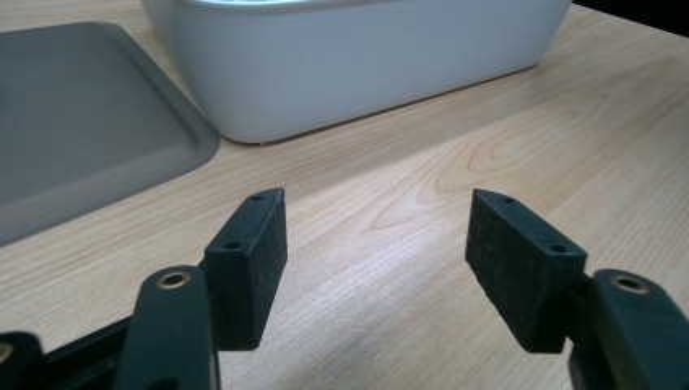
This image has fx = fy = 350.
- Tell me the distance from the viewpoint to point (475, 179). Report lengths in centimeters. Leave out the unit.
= 20
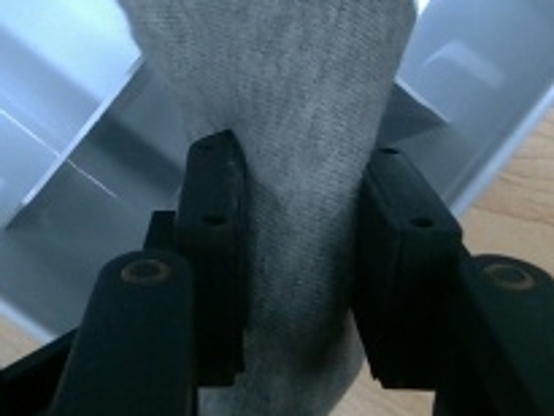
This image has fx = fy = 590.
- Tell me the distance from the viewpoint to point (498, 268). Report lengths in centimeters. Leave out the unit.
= 7
